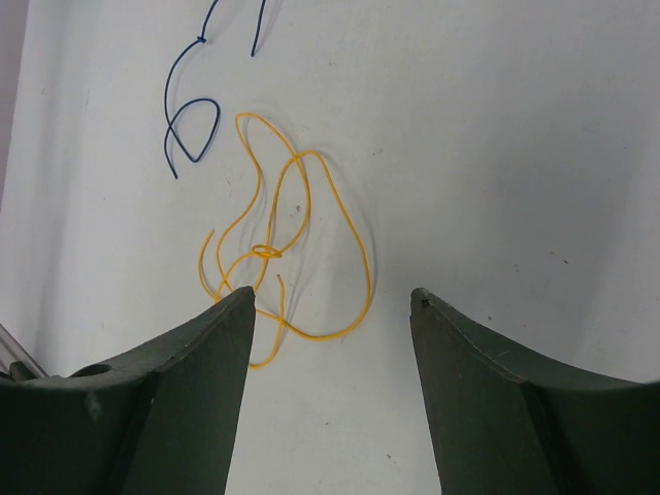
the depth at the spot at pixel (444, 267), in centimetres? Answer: 19.0
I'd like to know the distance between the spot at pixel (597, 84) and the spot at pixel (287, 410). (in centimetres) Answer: 22.7
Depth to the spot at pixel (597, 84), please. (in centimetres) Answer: 15.7
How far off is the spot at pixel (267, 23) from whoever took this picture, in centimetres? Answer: 27.3
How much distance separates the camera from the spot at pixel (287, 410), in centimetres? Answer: 24.4
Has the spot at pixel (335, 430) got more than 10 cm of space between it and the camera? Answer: yes
